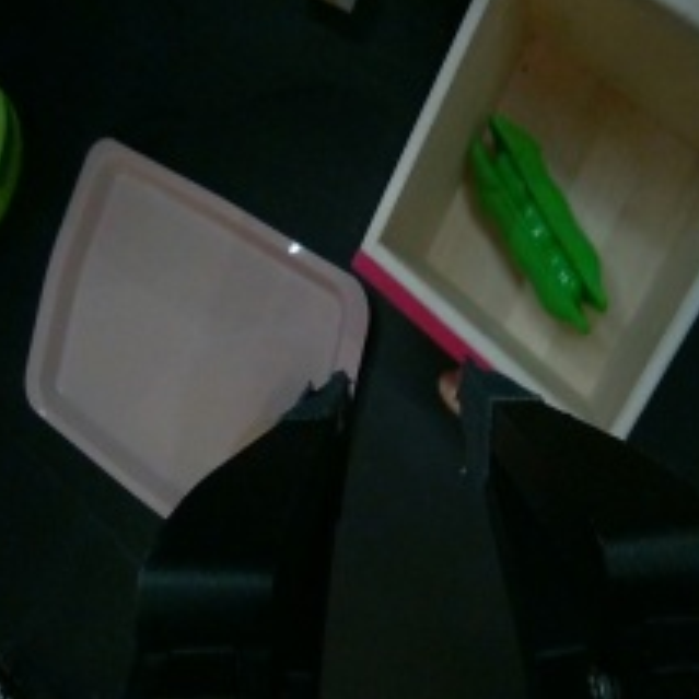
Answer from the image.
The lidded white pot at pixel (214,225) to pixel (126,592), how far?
not in view
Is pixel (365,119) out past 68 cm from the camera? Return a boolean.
false
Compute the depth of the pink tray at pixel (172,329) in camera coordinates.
around 36.0 cm
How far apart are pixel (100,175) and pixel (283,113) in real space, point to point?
around 15.0 cm
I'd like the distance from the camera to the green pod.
around 25.2 cm
